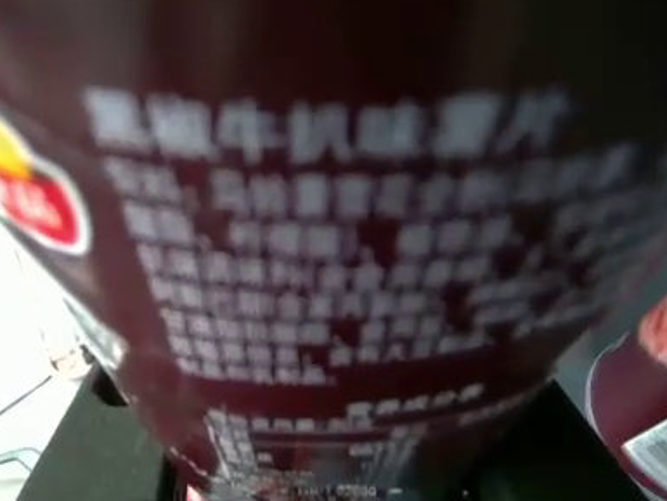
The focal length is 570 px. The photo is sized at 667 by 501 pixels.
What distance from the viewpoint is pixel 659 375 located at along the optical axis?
178mm

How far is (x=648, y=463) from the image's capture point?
0.623 feet

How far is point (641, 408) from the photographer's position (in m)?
0.187

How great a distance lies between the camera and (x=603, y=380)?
0.212 metres

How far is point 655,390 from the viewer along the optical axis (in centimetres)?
18.0
